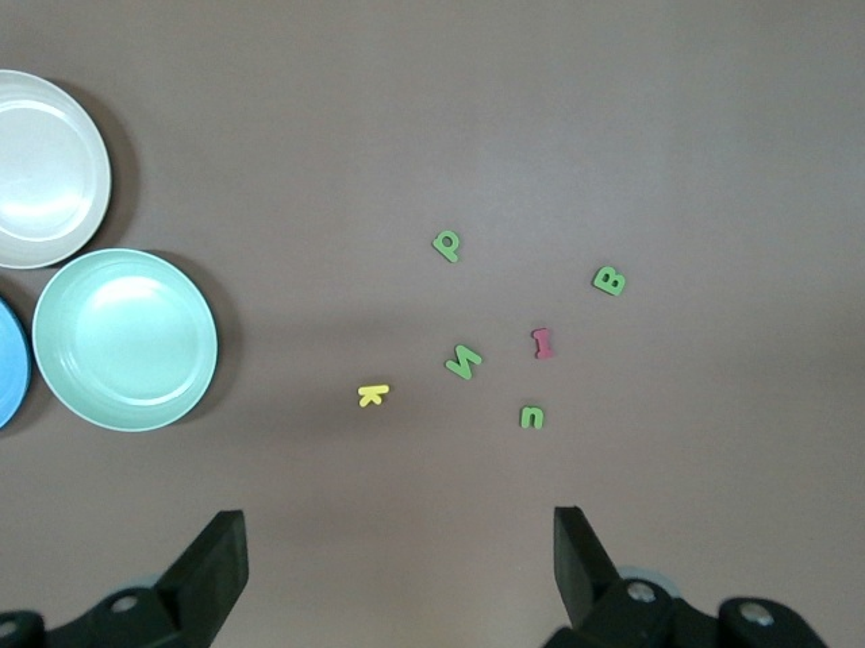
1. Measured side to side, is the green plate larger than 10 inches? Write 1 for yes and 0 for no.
0
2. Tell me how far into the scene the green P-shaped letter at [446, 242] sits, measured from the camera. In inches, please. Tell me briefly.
Close to 22.2 inches.
